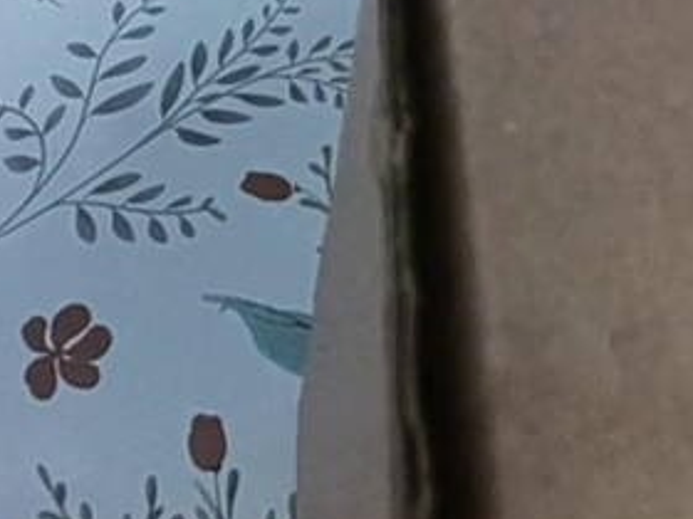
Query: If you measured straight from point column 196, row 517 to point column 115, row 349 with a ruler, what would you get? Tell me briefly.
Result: Approximately 32mm.
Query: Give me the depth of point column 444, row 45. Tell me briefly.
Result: 53mm, roughly.
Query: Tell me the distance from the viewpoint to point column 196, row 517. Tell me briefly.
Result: The camera is 129mm from point column 196, row 517.
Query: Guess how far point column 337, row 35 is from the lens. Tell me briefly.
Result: 174mm from the camera.
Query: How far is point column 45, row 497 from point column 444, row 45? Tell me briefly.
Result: 107mm or so.
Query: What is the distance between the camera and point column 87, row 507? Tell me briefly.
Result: It's 128mm away.
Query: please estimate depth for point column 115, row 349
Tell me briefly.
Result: Looks like 140mm.
